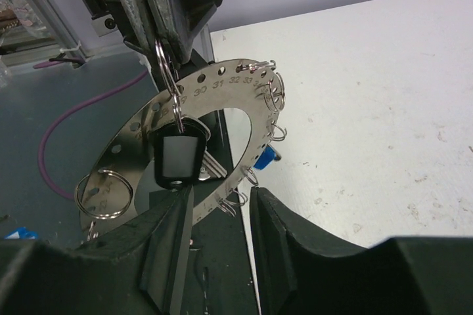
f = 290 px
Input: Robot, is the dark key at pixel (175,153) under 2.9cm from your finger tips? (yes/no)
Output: No
